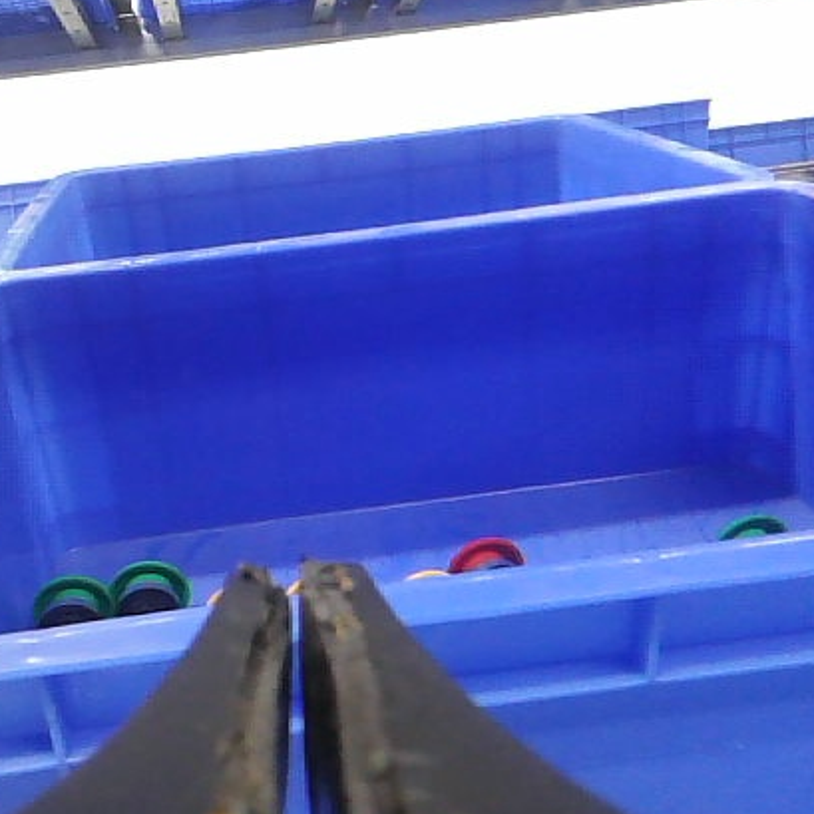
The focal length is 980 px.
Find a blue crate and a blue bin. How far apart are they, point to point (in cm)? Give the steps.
Blue crate: pixel (251, 198), depth ~ 78.6 cm
Blue bin: pixel (596, 383), depth ~ 53.5 cm
Offset across the image ~ 25.1 cm
Depth offset = 78.6 - 53.5 = 25.1 cm
Total distance = sqrt(offset across the image**2 + depth offset**2) = sqrt(25.1**2 + 25.1**2) = 35.5 cm
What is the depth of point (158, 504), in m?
0.54
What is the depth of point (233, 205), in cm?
78.8
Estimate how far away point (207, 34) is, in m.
1.88
